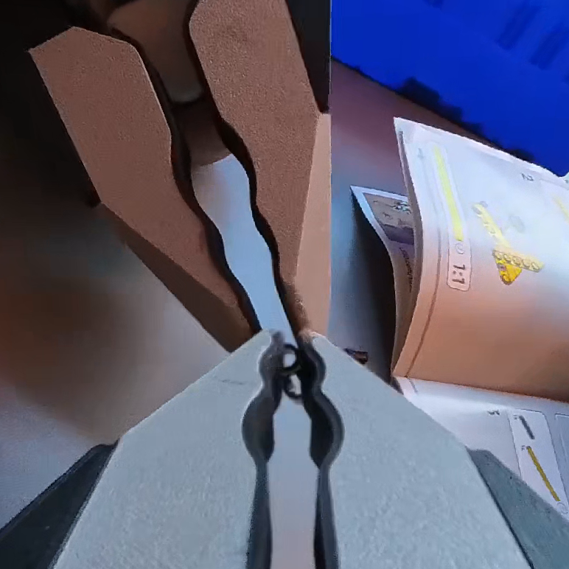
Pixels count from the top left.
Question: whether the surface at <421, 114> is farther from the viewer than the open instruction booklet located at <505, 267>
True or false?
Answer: True.

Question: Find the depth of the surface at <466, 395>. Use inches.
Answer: 9.1 in.

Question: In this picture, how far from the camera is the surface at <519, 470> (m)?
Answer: 0.218 m.

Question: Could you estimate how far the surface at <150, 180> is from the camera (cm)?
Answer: 15.7 cm.

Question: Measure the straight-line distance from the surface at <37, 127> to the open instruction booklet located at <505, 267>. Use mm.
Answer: 172 mm.

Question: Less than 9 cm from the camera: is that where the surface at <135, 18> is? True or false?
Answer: False.

